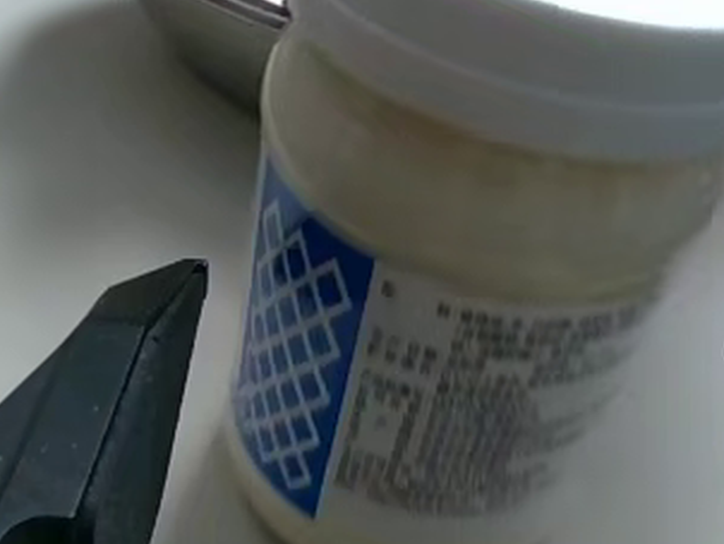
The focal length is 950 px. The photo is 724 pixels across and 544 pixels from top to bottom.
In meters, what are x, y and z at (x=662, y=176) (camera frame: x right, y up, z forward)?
(0.034, 0.011, 0.106)

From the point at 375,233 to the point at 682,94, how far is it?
38 mm

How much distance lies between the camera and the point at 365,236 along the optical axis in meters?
0.113

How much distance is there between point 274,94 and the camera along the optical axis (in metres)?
0.121

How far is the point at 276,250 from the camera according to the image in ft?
0.418

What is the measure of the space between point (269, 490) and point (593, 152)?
7.8 cm

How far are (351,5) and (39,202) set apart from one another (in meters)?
0.144

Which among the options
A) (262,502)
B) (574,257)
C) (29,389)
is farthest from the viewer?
(262,502)

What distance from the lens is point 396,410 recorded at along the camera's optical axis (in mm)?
127

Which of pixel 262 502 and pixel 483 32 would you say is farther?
pixel 262 502

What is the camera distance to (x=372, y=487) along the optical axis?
0.136 metres

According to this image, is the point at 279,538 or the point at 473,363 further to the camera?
the point at 279,538

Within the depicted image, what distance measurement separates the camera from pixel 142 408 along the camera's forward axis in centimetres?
8.4

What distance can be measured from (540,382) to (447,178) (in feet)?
0.109

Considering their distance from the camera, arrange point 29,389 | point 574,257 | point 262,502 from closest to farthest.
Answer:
point 29,389
point 574,257
point 262,502

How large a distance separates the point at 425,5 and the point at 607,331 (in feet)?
0.170

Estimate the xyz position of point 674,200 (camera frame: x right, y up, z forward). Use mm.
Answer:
(37, 8, 109)

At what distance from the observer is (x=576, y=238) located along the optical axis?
0.105m

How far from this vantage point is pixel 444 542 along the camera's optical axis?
0.142m

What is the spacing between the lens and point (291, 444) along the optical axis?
0.140 metres

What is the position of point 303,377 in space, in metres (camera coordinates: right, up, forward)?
(-0.008, -0.015, 0.132)

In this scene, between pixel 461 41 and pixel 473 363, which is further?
pixel 473 363

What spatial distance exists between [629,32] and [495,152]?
19 millimetres
